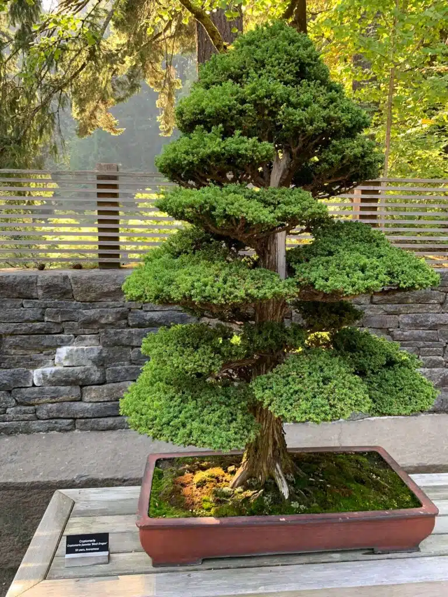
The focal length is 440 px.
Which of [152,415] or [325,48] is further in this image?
[325,48]

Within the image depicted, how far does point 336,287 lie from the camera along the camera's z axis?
3.93ft

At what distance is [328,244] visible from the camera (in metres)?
1.36

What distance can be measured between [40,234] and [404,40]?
3337 mm

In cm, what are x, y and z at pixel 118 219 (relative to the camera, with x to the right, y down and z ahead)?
(-73, -55, 304)

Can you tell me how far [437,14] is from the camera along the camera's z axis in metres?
3.01

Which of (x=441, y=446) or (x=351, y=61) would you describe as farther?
(x=351, y=61)

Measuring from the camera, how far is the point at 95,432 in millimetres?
2990

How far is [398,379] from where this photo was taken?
145cm

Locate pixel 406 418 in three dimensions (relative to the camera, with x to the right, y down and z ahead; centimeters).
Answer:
(134, 88, 322)

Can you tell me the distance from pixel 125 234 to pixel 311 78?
1865 millimetres

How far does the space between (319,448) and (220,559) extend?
0.64 metres

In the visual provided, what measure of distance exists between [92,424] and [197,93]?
7.83 feet

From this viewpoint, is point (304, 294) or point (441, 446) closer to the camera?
point (304, 294)

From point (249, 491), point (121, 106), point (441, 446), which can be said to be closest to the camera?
point (249, 491)

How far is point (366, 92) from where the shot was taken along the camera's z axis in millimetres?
4516

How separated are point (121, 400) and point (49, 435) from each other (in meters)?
1.79

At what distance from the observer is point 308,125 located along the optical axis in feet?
4.16

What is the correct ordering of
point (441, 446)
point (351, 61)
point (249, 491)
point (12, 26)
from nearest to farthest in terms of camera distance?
point (249, 491), point (441, 446), point (12, 26), point (351, 61)

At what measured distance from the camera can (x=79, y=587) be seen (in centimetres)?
123

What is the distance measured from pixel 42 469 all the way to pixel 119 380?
2.33ft

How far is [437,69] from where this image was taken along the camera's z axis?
429cm

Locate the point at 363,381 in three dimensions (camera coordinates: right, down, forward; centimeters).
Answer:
(45, 27, 142)
